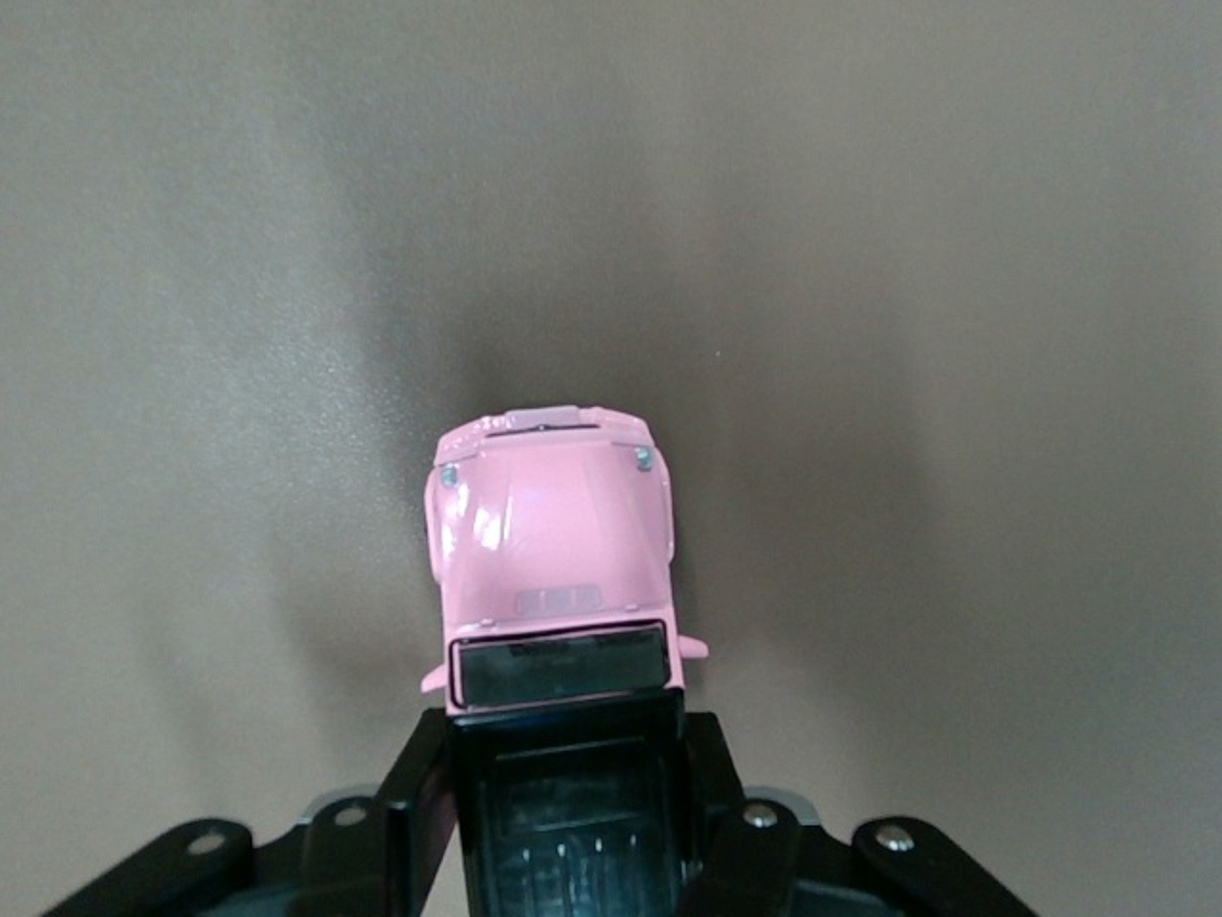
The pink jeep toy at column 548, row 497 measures 1.9 in across.
